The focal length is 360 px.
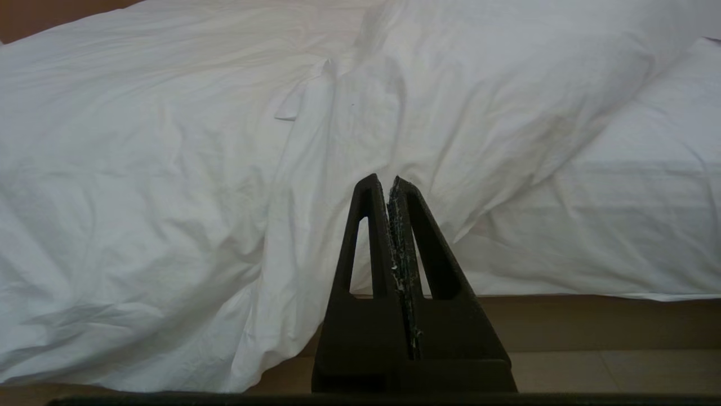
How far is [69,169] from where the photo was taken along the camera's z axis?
46.1 cm

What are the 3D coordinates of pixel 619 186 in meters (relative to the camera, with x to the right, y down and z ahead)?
(0.336, -0.022, 0.467)

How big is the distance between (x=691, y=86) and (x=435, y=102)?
439 mm

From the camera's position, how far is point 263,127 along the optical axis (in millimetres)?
473

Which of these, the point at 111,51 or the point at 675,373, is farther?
the point at 675,373

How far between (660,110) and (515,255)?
28.1 cm

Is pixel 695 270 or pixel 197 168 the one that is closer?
pixel 197 168

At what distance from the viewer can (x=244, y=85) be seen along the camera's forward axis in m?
0.53

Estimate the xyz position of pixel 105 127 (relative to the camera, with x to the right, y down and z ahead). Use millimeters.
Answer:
(-341, -101, 481)

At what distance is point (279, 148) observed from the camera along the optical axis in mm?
460

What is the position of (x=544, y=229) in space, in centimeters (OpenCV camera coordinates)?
(24.6, 3.4, 48.6)

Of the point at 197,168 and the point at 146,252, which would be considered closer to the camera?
the point at 146,252

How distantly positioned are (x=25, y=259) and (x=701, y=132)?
0.88 metres

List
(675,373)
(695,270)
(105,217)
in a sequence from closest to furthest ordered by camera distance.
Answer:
(105,217), (695,270), (675,373)

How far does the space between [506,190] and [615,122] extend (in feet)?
0.64

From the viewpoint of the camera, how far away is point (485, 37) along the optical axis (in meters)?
0.41

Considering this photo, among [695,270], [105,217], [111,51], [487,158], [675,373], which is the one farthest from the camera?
[675,373]

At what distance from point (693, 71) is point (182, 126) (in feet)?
2.49

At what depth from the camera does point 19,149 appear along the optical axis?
18.30 inches

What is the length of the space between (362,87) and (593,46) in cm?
26.7

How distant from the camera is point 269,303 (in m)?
0.42

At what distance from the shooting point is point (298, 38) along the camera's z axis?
0.77 metres

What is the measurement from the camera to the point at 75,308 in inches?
16.11
